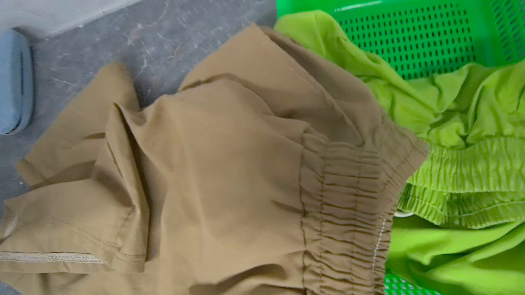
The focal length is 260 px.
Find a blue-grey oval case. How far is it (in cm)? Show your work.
Location: (9, 76)
Edge pixels: (10, 29), (10, 133)
Apparent size = 133 - 29 = 104 px
Real size ≈ 15.9 cm
Depth = focal length * real size / apparent size = 260 * 15.9 / 104 = 39.8 cm
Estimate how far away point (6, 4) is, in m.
0.389
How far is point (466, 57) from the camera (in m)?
0.303
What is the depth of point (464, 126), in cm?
24.2
